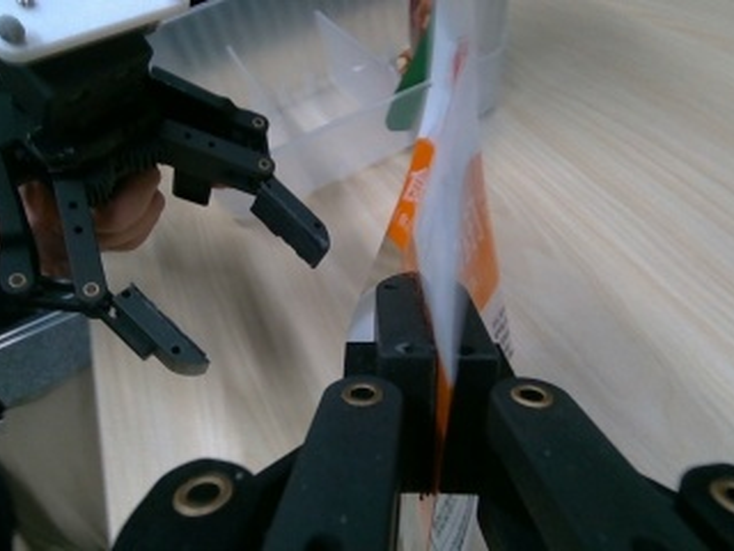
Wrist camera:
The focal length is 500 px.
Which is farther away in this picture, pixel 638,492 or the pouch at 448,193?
The pouch at 448,193.
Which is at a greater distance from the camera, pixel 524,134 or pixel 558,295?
Pixel 524,134.
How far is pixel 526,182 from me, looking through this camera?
About 31.9 centimeters.
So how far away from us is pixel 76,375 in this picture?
About 38.9 centimeters.
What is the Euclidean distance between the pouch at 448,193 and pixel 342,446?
About 4.7 centimeters.
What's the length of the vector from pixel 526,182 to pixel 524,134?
About 5.0 centimeters.
